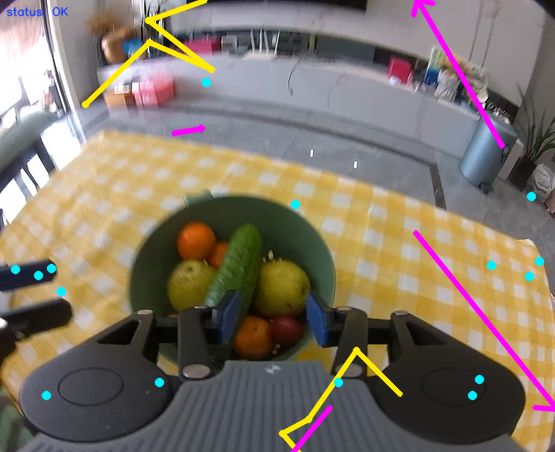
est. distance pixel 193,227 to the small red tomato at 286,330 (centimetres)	14.5
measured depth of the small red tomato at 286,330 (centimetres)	22.9
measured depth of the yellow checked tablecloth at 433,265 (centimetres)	32.9
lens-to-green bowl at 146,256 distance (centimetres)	24.6
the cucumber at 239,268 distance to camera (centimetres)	23.0
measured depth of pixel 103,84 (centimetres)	176.2
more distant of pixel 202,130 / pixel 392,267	pixel 202,130
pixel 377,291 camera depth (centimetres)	30.5
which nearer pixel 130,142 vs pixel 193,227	pixel 193,227
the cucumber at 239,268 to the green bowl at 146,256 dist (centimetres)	10.3
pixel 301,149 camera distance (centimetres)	121.0
